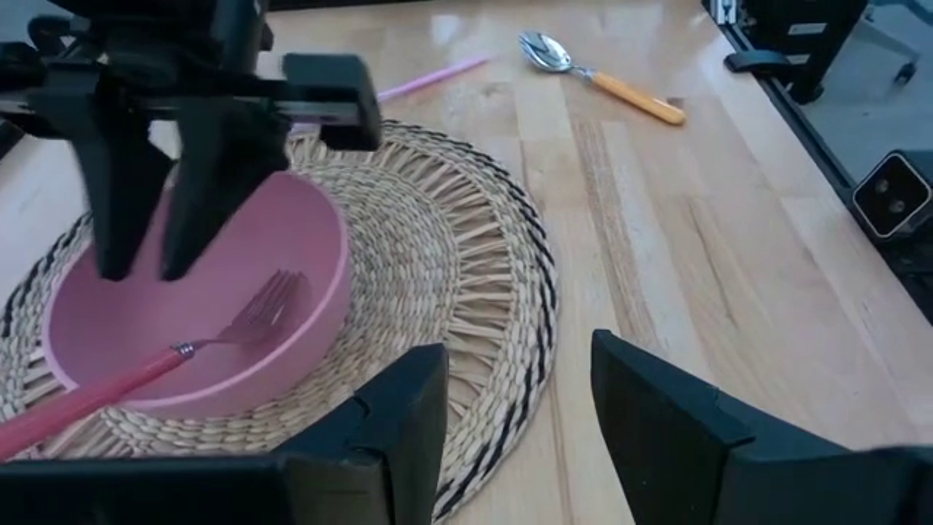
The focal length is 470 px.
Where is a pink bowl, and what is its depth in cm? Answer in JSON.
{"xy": [114, 321], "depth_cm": 24.9}
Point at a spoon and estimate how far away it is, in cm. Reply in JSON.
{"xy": [545, 51], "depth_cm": 47.7}
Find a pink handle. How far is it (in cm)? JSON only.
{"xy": [47, 420], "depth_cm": 16.9}
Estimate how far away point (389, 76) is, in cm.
47.7
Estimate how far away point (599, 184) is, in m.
0.363
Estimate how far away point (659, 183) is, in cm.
36.0
